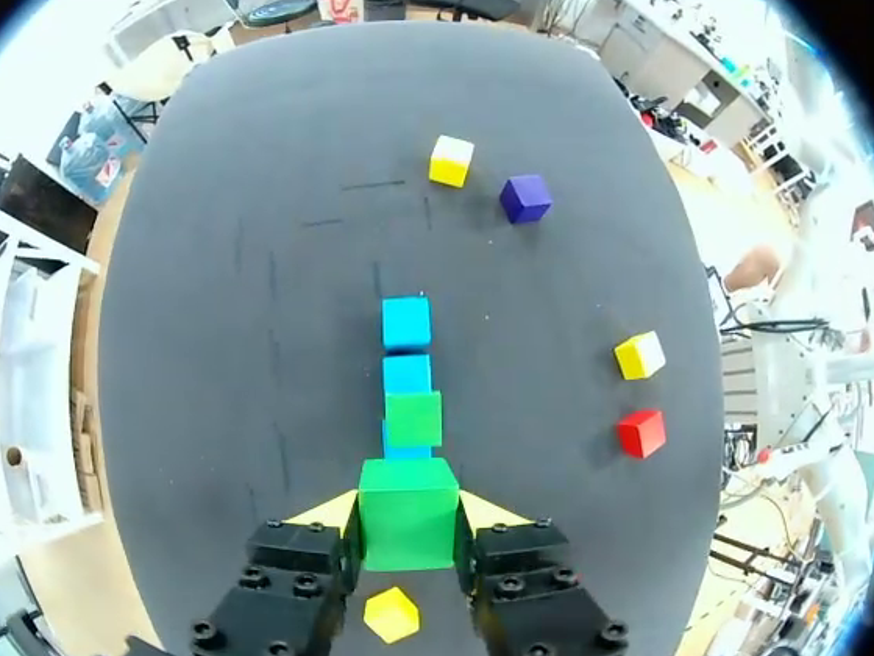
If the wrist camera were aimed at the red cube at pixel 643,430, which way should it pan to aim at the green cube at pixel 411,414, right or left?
left

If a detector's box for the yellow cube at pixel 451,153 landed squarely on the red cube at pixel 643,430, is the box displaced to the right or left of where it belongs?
right

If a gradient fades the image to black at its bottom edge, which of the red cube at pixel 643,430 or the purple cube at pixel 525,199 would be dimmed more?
the red cube

